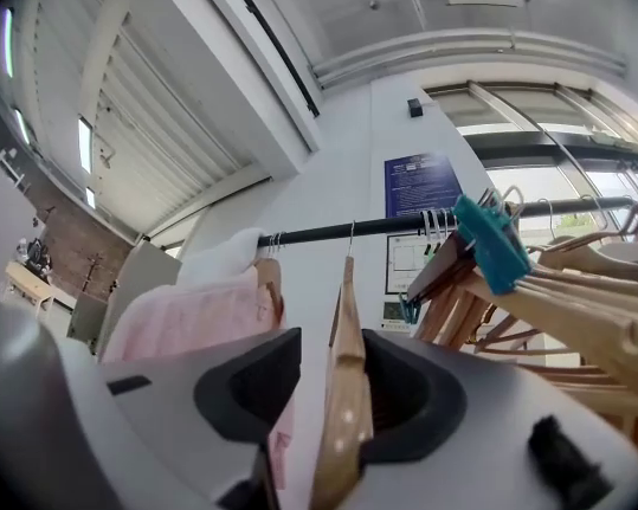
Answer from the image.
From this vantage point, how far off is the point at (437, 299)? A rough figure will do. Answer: 9 inches.
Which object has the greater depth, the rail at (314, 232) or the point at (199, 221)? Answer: The point at (199, 221).
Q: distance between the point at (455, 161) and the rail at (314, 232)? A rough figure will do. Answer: 30 inches.
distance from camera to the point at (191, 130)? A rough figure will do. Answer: 49 inches.
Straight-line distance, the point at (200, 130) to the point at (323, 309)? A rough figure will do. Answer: 71 inches.
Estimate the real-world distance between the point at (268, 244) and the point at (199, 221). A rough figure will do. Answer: 75 inches.
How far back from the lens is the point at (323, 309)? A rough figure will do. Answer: 23 inches.
